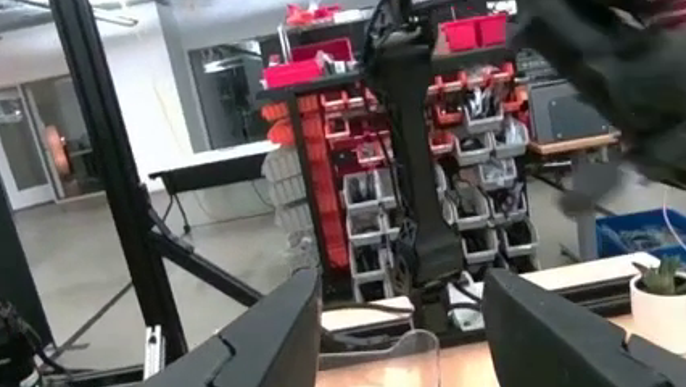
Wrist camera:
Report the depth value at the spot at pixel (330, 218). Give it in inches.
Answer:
I'd say 104.2 in.
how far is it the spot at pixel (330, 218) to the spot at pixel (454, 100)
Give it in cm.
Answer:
I get 86.6 cm.
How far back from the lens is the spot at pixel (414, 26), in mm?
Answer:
I'd say 595 mm.
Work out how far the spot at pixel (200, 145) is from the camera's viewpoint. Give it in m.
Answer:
Around 5.098 m.
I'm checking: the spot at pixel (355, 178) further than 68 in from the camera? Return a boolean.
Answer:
True
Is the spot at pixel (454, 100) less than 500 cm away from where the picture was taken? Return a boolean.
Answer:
True
